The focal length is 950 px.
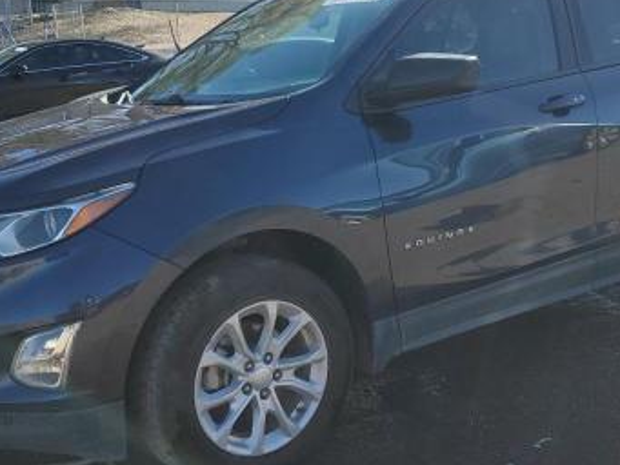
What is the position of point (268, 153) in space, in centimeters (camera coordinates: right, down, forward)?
(-15, -28, 338)

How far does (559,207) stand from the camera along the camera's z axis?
417 centimetres

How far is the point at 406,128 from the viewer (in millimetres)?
3700

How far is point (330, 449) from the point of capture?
12.4 feet

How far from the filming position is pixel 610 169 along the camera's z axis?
14.3ft

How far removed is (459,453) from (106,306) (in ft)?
5.00

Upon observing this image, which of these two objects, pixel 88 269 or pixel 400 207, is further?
pixel 400 207

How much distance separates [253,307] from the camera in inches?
132

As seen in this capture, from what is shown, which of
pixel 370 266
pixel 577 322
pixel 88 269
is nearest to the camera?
pixel 88 269

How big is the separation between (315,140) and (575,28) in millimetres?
1655

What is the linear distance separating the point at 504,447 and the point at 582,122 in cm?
152

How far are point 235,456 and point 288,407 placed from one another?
0.30 metres

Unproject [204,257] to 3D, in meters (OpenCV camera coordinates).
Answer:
(-0.36, 0.08, 3.27)

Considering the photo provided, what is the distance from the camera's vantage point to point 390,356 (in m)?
3.75

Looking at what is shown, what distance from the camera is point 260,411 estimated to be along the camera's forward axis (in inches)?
135

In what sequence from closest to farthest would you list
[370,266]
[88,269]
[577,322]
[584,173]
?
[88,269] → [370,266] → [584,173] → [577,322]

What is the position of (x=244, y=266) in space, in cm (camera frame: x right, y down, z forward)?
(-23, 12, 334)

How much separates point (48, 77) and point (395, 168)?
13090 millimetres

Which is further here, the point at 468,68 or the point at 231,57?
the point at 231,57

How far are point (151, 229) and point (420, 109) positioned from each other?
1.25 meters

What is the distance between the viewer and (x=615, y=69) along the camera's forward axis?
177 inches

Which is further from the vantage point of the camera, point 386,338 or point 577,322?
point 577,322

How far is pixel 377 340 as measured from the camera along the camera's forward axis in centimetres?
368
